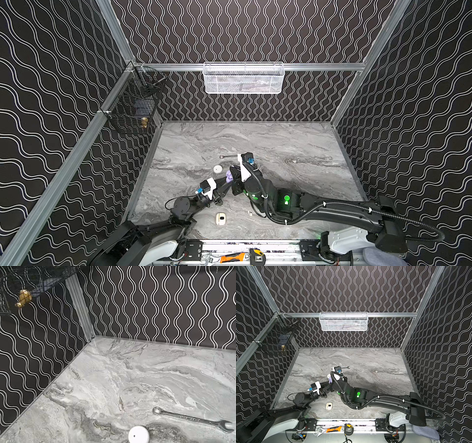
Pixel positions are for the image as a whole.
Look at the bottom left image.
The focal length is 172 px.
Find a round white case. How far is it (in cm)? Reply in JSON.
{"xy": [138, 436], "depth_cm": 39.6}
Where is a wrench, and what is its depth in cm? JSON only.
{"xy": [192, 418], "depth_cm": 41.4}
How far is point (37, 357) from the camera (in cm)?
64.9
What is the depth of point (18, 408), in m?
0.618
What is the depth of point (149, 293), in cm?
60.7
